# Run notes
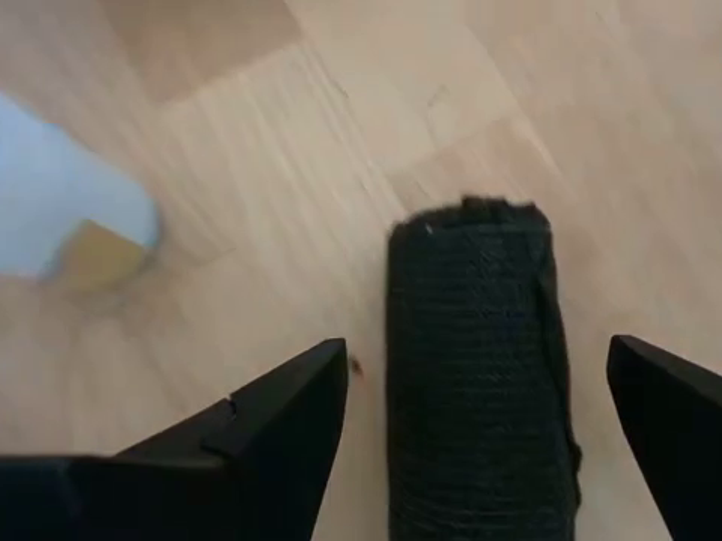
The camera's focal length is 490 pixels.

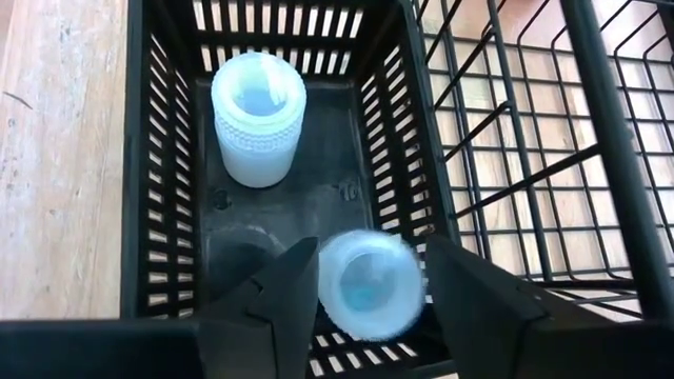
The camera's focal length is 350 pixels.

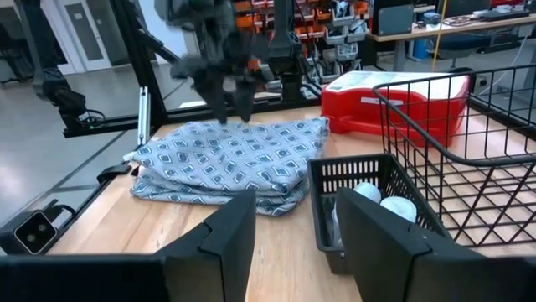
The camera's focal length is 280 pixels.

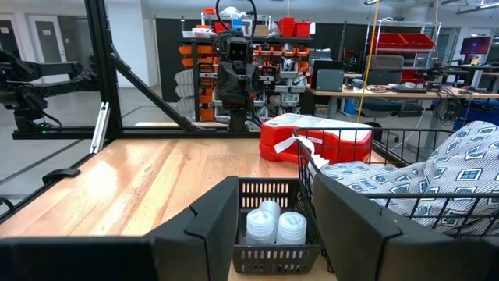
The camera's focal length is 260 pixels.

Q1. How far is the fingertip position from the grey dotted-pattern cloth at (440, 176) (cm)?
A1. 30.1

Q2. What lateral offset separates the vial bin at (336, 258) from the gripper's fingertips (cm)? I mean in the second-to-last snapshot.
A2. right 5.2

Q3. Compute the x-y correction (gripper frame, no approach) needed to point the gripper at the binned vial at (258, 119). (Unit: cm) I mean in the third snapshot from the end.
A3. left 3.7, up 3.8

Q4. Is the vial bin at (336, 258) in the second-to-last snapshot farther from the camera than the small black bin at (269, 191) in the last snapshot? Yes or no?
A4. no

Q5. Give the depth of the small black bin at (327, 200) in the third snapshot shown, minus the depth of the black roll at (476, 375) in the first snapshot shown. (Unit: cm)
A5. 26.4

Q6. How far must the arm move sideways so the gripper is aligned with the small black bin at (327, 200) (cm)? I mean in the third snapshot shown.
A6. right 6.9

